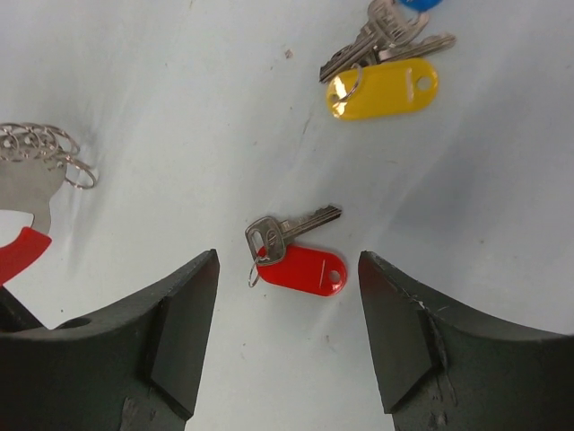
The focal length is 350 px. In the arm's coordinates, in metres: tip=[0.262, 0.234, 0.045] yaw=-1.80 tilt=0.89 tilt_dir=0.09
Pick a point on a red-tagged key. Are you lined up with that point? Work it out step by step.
Red-tagged key: pixel (308, 269)
Going straight down, the gripper lands at: (309, 248)
Gap right in the picture ≈ -0.002 m
Gap up in the picture ≈ -0.011 m
Picture right, in the arm's axes = (cos(yaw), sin(yaw)) = (cos(-1.80), sin(-1.80)) = (-0.227, -0.974)
Picture up, in the arm's axes = (-sin(yaw), cos(yaw)) = (0.974, -0.227)
Move = gap right × picture right + gap up × picture up = -0.002 × (-0.227, -0.974) + (-0.011) × (0.974, -0.227) = (-0.010, 0.004) m
New position = tip + move = (0.262, 0.234) + (-0.010, 0.004) = (0.252, 0.238) m
Length of the move = √((-0.010)² + 0.004²) = 0.011 m
Lined up (within 0.02 m)? 0.011 < 0.02, so yes
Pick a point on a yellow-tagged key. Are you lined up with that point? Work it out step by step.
Yellow-tagged key: pixel (397, 87)
Going straight down, the gripper lands at: (309, 248)
Gap right in the picture ≈ 0.043 m
Gap up in the picture ≈ 0.073 m
Picture right, in the arm's axes = (cos(yaw), sin(yaw)) = (cos(-1.80), sin(-1.80)) = (-0.227, -0.974)
Picture up, in the arm's axes = (-sin(yaw), cos(yaw)) = (0.974, -0.227)
Move = gap right × picture right + gap up × picture up = 0.043 × (-0.227, -0.974) + 0.073 × (0.974, -0.227) = (0.061, -0.058) m
New position = tip + move = (0.262, 0.234) + (0.061, -0.058) = (0.323, 0.176) m
Length of the move = √(0.061² + (-0.058)²) = 0.084 m
Lined up (within 0.02 m)? 0.084 ≥ 0.02, so no
